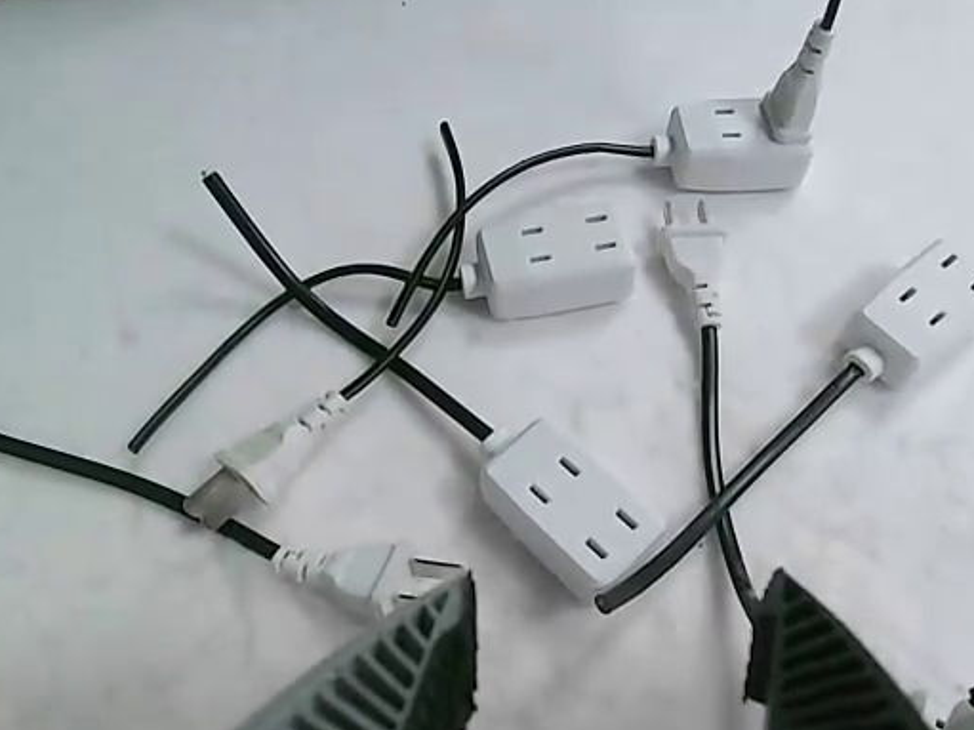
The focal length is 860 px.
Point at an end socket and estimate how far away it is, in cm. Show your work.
Pixel: (925, 309)
Edges: (891, 280), (957, 346)
Size in pixels = sqrt((957 - 891)^2 + (346 - 280)^2) = 93 px
Real size: about 2.5 cm
Distance = focal length * real size / size in pixels = 860 * 2.5 / 93 = 23.1 cm
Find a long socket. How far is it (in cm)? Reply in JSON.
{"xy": [551, 260], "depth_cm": 24.6}
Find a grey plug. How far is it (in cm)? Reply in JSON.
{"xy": [795, 86], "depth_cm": 25.9}
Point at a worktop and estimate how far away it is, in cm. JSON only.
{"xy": [65, 208], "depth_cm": 26.7}
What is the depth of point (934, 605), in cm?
21.9
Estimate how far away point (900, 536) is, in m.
0.225
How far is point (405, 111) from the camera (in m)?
0.289
